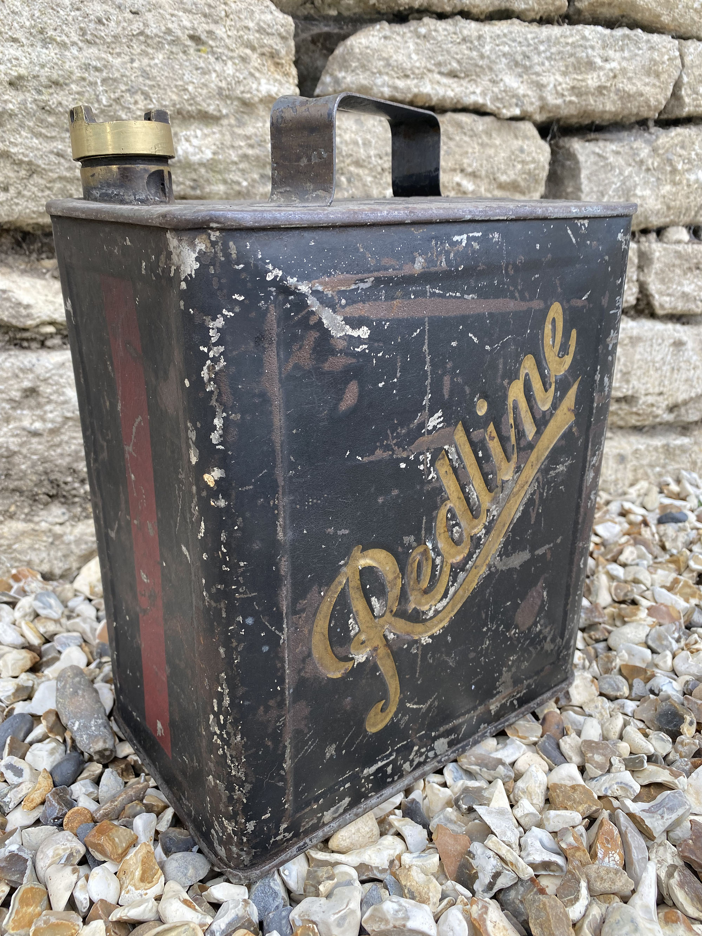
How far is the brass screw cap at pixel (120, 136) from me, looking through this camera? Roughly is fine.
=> 42 centimeters
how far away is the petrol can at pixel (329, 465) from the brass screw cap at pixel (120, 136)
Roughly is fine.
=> 17 centimeters
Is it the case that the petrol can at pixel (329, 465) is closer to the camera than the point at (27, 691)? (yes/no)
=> yes
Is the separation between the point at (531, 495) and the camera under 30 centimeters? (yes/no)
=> no
